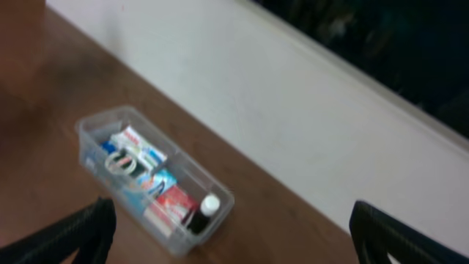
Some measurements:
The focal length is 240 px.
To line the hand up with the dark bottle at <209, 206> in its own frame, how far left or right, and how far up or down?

left by 1.7 in, then down by 8.7 in

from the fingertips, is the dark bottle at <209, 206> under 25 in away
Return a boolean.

true

